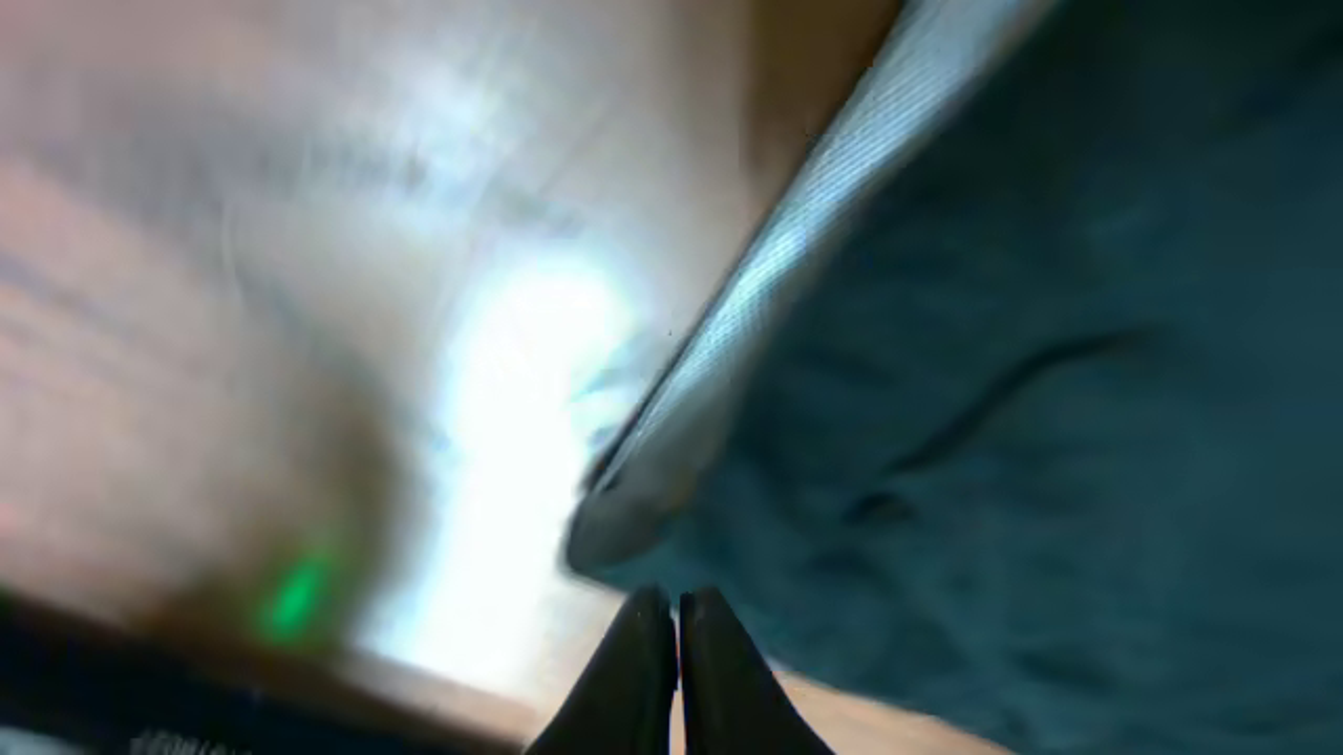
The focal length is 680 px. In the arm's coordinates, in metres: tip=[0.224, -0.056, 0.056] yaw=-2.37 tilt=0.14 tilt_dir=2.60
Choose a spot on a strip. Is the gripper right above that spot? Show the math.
Strip: at (735, 338)
Spot straight below the gripper: (662, 362)
Error right in the picture ≈ 0.015 m
Error up in the picture ≈ 0.007 m
Picture right, in the arm's axes = (cos(yaw), sin(yaw)) = (cos(-2.37), sin(-2.37)) = (-0.717, -0.697)
Picture up, in the arm's axes = (-sin(yaw), cos(yaw)) = (0.697, -0.717)
Move = error right × picture right + error up × picture up = 0.015 × (-0.717, -0.697) + 0.007 × (0.697, -0.717) = (-0.006, -0.015) m
New position = tip + move = (0.224, -0.056) + (-0.006, -0.015) = (0.218, -0.071) m
Distance to move = √((-0.006)² + (-0.015)²) = 0.016 m
Lined up (within 0.02 m)? 0.016 < 0.02, so yes
